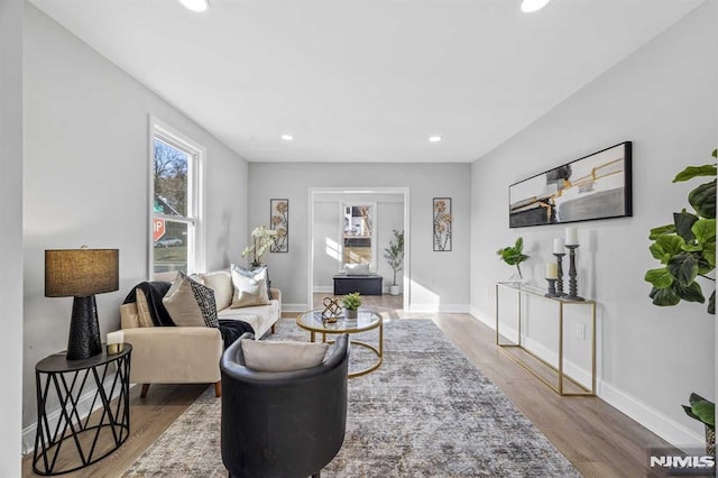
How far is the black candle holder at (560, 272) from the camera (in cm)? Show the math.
Edge pixels: (559, 253), (559, 297)
Physical size ≈ 38.7 cm
Size in the image = 297 - 253 = 44 px
Focal length ≈ 320 px
Depth = focal length · physical size / size in the image = 320 · 38.7 / 44 = 281.5 cm
